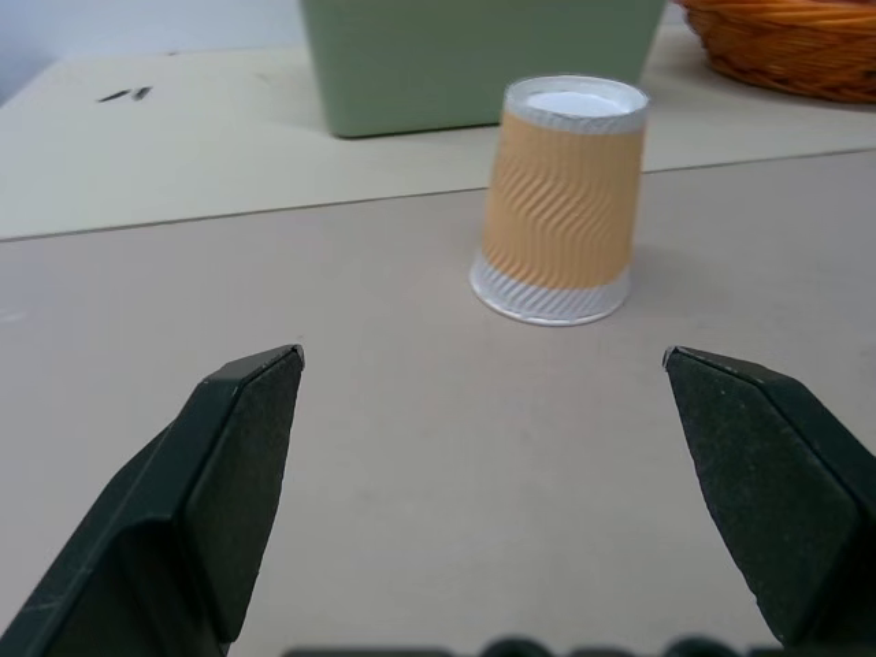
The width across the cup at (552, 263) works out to 6 centimetres.
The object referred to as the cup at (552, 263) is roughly 10 centimetres long.
